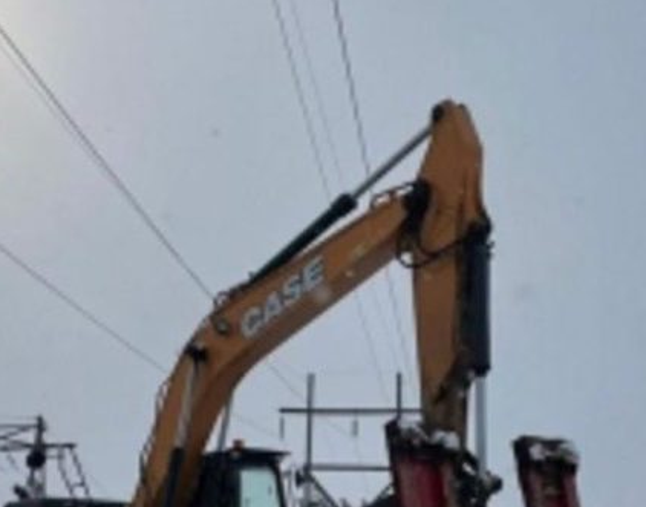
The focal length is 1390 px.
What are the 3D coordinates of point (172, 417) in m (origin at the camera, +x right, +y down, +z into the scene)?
(-1.70, 1.85, 15.58)

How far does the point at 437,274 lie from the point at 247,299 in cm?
312

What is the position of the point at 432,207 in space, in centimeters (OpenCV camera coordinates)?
(99, -41, 1277)

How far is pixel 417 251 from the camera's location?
12814 millimetres

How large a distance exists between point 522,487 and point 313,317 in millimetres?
2927

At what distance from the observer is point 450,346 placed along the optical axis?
12.0 meters

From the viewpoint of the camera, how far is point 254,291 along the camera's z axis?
14876mm

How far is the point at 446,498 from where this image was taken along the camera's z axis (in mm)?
11580

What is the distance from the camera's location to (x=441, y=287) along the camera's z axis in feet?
40.5

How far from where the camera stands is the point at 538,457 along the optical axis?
12846mm

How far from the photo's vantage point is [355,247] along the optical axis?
13.6 m

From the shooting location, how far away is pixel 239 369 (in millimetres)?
15118

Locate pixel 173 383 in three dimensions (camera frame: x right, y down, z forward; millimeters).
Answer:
(-1693, 1476, 15698)

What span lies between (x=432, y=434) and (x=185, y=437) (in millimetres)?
4425

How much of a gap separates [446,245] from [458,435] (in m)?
1.73

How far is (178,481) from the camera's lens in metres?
15.4
